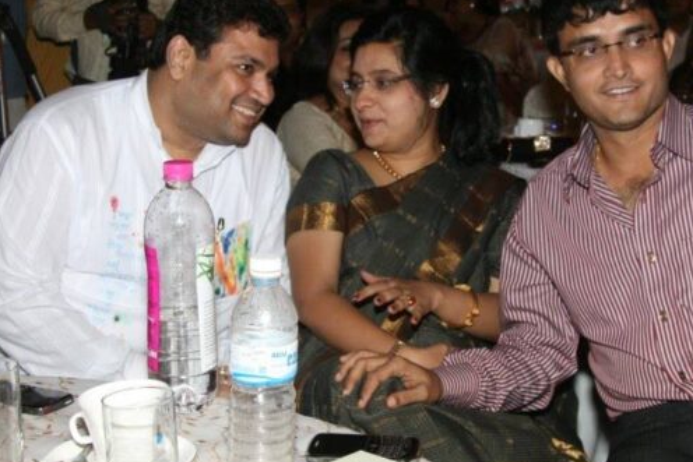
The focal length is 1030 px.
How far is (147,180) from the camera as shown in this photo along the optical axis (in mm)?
2104

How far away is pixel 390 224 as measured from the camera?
2369 millimetres

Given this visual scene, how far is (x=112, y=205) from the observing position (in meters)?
2.07

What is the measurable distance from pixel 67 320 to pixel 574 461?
0.97 m

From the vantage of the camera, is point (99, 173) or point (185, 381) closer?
point (185, 381)

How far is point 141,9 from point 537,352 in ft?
8.20

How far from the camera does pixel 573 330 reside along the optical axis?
6.73ft

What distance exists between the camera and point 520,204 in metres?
2.12

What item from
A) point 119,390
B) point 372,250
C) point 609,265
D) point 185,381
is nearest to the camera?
point 119,390

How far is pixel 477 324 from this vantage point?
2.31m

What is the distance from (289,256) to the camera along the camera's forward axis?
237cm

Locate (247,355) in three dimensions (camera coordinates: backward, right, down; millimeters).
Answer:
(-1358, -127, 161)

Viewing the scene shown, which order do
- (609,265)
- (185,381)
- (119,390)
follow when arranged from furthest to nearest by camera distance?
(609,265), (185,381), (119,390)

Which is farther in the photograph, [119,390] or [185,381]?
[185,381]

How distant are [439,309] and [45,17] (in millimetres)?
2629

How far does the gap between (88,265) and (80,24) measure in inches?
93.4

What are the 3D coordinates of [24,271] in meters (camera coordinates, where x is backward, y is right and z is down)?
(-1.98, -0.60, 0.08)

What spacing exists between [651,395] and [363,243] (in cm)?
78

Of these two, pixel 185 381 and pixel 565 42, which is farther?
pixel 565 42

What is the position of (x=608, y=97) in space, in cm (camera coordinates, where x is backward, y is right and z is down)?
(-193, 50, -25)

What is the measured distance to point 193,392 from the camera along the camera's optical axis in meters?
1.54

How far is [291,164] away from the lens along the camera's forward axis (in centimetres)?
314

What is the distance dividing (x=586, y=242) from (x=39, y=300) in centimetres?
102
